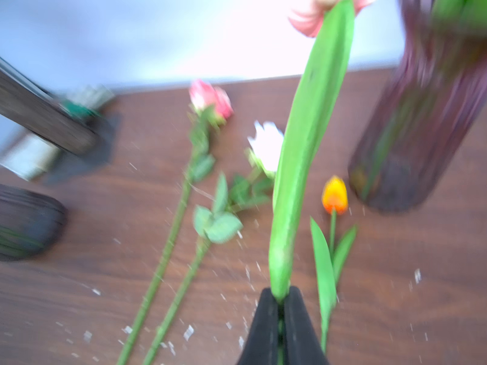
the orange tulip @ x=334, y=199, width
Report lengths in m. Approx. 0.03 meters.
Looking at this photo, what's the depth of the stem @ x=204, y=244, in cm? Approx. 31 centimeters.
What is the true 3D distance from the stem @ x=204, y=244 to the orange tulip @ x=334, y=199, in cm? Approx. 20 centimeters.
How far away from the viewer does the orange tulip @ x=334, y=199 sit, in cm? Approx. 28 centimeters.
